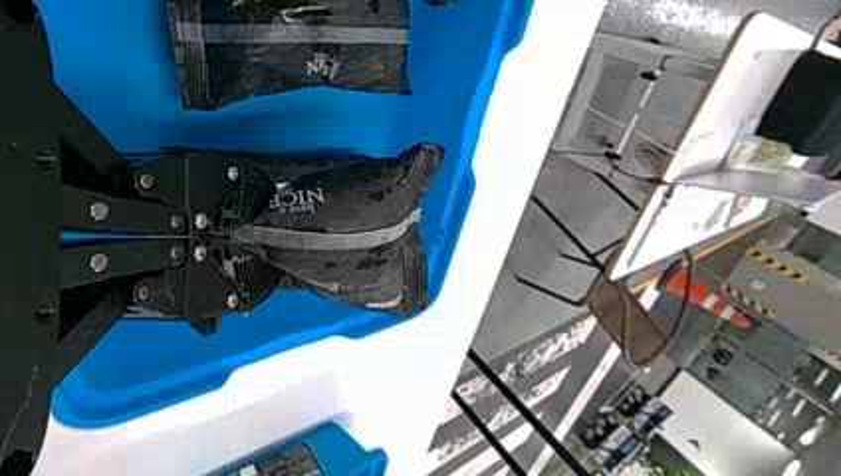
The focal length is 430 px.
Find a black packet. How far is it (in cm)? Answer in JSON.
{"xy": [258, 46], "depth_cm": 20.1}
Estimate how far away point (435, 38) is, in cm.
26.5
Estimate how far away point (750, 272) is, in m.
6.695
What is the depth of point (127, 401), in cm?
22.3
